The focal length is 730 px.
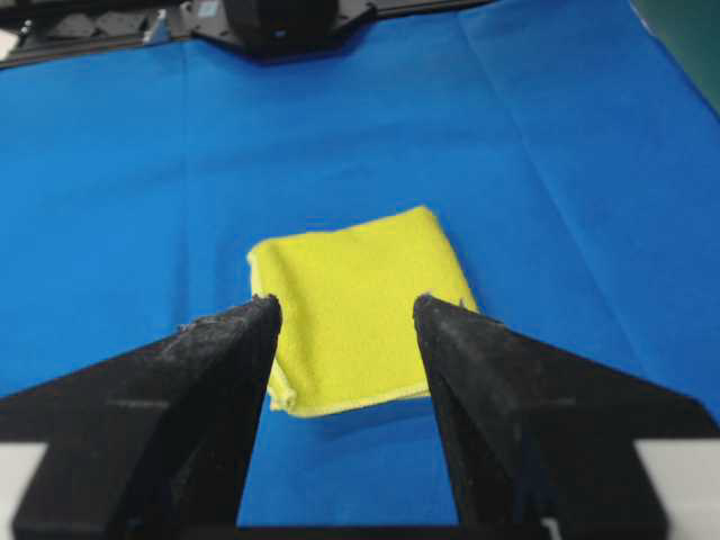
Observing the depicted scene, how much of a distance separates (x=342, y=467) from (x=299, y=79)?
0.432 meters

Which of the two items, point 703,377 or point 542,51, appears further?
point 542,51

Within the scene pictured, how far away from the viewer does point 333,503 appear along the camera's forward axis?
390mm

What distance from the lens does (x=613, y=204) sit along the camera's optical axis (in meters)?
0.538

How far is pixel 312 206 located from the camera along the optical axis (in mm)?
570

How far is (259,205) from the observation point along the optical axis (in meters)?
0.578

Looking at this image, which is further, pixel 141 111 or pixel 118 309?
pixel 141 111

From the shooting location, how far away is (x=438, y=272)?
0.486 metres

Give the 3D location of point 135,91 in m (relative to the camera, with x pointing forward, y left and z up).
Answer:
(0.726, 0.218, 0.188)

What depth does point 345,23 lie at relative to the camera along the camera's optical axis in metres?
0.751

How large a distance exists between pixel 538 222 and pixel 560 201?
0.099 feet

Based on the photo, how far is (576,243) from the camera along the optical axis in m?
0.511

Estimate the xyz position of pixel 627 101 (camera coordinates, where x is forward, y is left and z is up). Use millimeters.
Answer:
(631, -234, 154)

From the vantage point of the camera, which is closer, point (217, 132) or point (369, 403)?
point (369, 403)

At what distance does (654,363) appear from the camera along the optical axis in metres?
0.431

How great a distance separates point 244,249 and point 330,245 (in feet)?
0.243

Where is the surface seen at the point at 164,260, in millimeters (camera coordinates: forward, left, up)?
(542, 141, 15)

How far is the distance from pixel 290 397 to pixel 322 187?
22.7 cm

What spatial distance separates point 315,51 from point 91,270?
13.47 inches

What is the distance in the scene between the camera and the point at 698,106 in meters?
0.616

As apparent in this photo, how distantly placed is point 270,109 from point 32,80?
0.909 feet
